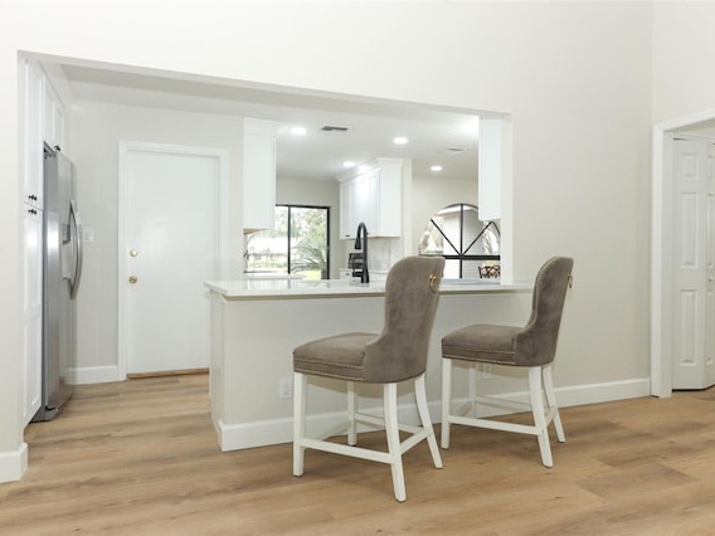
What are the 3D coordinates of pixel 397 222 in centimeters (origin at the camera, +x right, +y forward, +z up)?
(51, 683, 60)

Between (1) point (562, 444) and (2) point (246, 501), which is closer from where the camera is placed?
(2) point (246, 501)

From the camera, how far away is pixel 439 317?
10.6 ft

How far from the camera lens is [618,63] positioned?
3.73 m

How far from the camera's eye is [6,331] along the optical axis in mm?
2271

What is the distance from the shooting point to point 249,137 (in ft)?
16.3

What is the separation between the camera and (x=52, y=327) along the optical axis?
10.4 ft

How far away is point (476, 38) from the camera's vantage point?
128 inches

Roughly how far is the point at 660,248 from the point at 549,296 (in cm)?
179

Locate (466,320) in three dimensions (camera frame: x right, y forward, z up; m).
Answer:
(0.68, 3.30, -0.33)

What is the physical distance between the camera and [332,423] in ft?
9.63

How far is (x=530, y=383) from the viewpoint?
8.32 ft

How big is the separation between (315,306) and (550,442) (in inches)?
58.4

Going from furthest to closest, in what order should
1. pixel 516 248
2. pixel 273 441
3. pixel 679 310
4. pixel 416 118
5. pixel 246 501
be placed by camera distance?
1. pixel 416 118
2. pixel 679 310
3. pixel 516 248
4. pixel 273 441
5. pixel 246 501

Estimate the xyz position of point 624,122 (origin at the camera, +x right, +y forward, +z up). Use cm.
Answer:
(189, 374, 103)

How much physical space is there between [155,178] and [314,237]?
13.3 feet

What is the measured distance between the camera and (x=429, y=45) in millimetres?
3114

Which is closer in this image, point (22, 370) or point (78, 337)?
point (22, 370)

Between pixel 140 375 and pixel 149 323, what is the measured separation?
44 cm

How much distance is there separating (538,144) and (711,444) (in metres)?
1.98

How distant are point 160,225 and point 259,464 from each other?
271 cm

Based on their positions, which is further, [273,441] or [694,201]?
[694,201]

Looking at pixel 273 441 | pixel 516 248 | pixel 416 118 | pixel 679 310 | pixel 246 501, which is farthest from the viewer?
pixel 416 118
